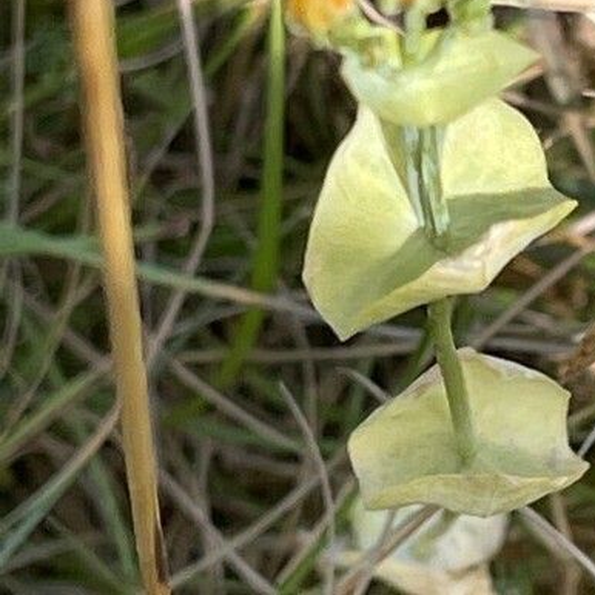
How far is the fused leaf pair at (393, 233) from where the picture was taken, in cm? 20 cm
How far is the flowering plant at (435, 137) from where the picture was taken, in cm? 19 cm
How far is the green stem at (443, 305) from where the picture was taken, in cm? 20 cm
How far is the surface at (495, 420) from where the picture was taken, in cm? 21 cm
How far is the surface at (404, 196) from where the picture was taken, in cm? 20 cm
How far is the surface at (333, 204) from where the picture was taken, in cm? 20 cm
